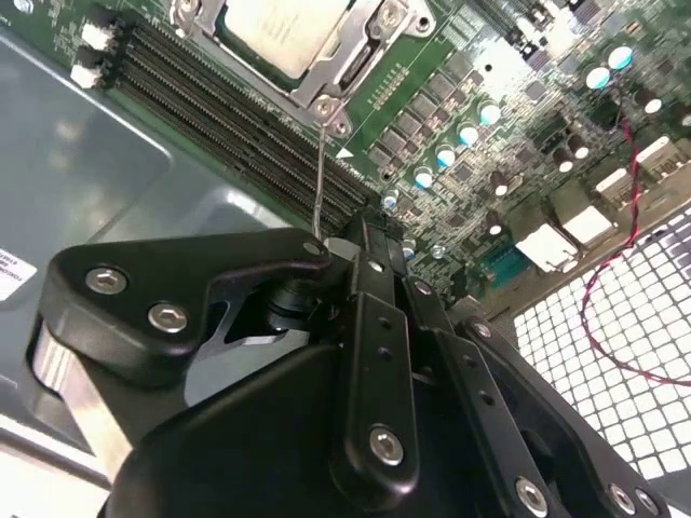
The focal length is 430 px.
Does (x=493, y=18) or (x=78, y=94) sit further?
(x=78, y=94)

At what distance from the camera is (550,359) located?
0.17 metres

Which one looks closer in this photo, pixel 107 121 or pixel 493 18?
pixel 493 18

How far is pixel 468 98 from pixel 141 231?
0.494ft

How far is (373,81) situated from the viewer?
0.19 m

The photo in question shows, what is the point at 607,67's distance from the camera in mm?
165

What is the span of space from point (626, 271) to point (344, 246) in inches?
4.61

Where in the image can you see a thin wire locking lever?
(319,172)

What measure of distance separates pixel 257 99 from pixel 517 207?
0.14m

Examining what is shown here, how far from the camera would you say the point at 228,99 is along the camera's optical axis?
0.20 metres

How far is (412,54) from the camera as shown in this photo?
0.18 metres

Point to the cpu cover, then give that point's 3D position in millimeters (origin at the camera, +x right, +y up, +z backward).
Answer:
(336, 67), at (-3, 80, -180)

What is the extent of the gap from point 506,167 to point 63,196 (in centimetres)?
19.0

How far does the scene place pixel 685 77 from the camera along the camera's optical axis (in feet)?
0.55

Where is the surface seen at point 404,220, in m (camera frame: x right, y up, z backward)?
(0.032, 0.019, -0.227)

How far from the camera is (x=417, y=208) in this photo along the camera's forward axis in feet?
0.72

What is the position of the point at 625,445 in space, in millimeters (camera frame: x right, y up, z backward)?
(85, -57, -128)

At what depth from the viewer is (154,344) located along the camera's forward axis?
2.52 inches
